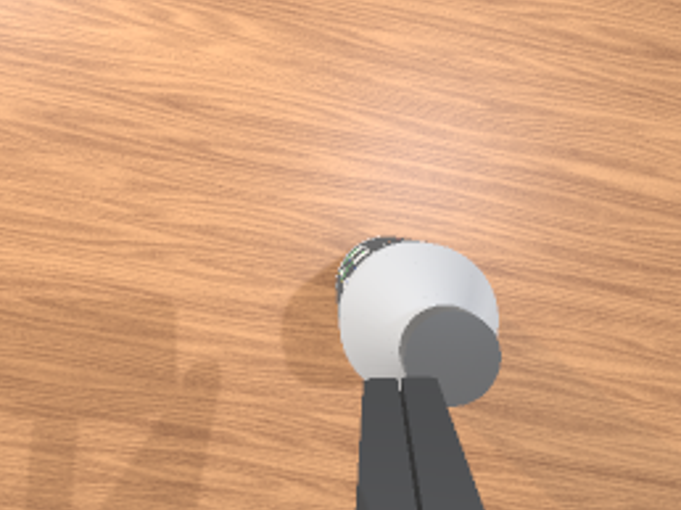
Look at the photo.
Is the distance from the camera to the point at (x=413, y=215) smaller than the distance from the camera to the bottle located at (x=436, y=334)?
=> No.
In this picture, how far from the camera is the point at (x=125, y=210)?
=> ~37.0 cm.
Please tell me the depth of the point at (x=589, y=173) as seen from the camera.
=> ~37.5 cm.
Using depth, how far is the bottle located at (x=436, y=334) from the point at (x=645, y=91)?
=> ~30.0 cm.
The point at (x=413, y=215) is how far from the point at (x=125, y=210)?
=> ~18.8 cm.
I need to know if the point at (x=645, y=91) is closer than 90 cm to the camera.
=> Yes.
